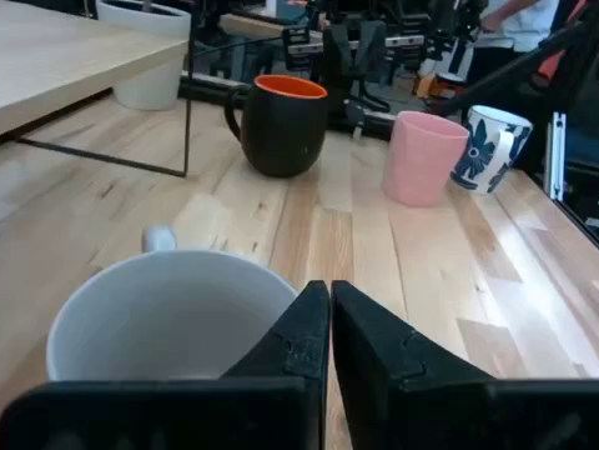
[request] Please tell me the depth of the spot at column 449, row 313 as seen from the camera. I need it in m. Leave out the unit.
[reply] 0.379
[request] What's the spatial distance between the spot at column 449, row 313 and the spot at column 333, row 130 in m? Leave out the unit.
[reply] 0.494
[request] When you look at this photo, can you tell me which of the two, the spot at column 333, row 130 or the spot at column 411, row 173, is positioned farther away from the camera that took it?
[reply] spot at column 333, row 130
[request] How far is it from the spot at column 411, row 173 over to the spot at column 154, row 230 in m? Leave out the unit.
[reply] 0.392
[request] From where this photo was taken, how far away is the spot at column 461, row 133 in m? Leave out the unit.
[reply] 0.536
